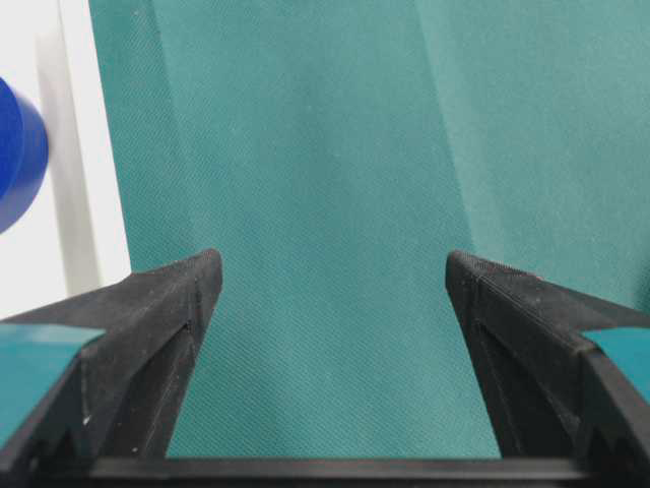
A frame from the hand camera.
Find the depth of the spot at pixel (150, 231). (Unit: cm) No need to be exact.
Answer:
about 26 centimetres
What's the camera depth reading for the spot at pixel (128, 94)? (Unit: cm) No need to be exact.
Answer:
about 27 centimetres
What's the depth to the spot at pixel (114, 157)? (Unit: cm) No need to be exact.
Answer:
about 26 centimetres
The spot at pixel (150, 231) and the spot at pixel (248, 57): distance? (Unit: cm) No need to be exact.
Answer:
about 8 centimetres
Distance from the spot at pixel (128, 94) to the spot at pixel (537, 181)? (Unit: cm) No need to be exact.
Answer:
about 17 centimetres
